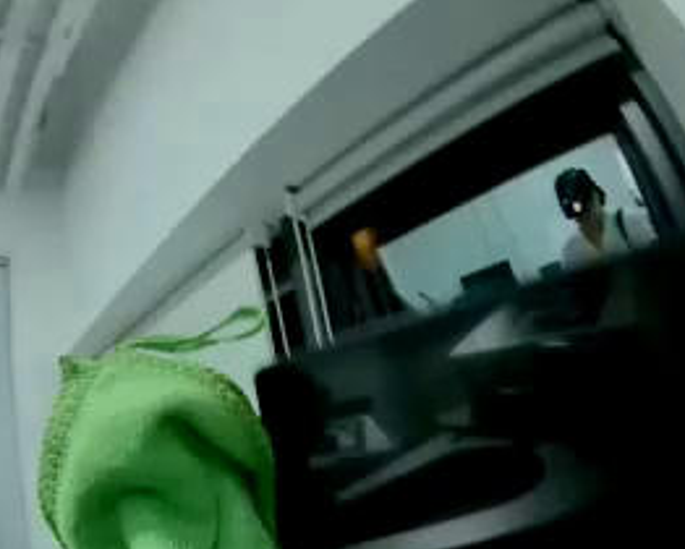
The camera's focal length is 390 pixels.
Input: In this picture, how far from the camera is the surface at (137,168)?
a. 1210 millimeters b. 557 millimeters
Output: a
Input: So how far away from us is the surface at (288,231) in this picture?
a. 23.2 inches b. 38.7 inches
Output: b
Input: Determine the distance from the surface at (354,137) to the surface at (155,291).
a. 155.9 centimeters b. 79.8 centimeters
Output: b
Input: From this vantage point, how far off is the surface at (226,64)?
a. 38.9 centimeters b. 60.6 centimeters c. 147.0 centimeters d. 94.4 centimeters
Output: d
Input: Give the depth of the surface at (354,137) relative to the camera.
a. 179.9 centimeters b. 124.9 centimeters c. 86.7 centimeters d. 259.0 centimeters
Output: c
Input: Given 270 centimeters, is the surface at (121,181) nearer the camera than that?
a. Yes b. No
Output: a
